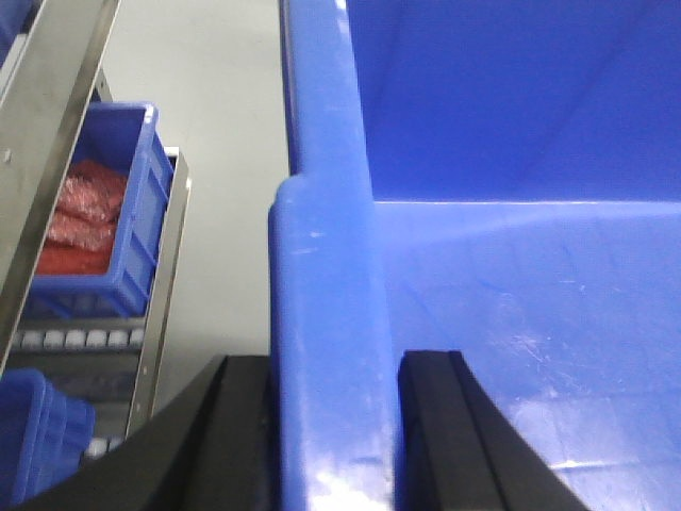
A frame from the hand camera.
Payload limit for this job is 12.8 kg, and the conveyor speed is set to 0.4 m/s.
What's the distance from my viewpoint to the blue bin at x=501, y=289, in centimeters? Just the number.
29.7
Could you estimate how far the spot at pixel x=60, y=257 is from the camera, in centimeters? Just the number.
88.0
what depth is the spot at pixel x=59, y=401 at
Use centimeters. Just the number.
70.9
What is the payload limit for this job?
12.8 kg
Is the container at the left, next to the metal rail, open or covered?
It is open at the top.
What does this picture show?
A close-up from a gripper with dark fingers over the edge of a blue bin, with metal rails, a roller conveyor and another blue bin holding reddish items on the left.
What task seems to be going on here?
The gripper seems to be handling a bin beside a conveyor.
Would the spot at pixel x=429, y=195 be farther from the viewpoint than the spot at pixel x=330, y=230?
yes
